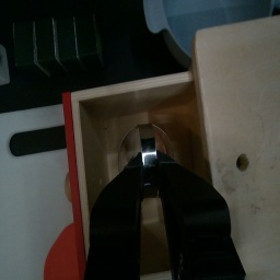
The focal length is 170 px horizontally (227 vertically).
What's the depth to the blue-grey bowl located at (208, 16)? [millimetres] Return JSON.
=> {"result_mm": 229}
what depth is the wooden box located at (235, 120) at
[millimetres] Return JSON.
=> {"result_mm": 118}
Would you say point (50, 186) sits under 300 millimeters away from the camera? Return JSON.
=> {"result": true}
